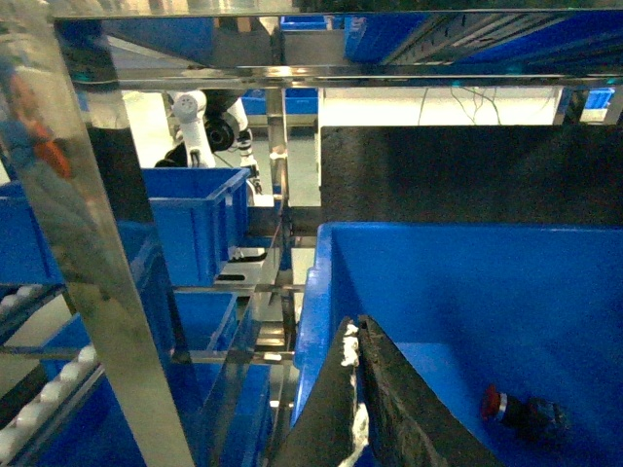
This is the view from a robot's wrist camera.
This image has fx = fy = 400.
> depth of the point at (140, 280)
Approximately 7.5 inches
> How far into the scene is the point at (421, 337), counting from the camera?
Approximately 20.2 inches
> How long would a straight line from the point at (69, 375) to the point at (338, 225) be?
Approximately 15.3 inches
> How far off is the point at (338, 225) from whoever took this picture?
Approximately 18.0 inches
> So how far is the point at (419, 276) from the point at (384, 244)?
Approximately 2.4 inches
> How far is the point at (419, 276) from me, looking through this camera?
Approximately 18.7 inches
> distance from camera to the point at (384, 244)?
Approximately 18.1 inches
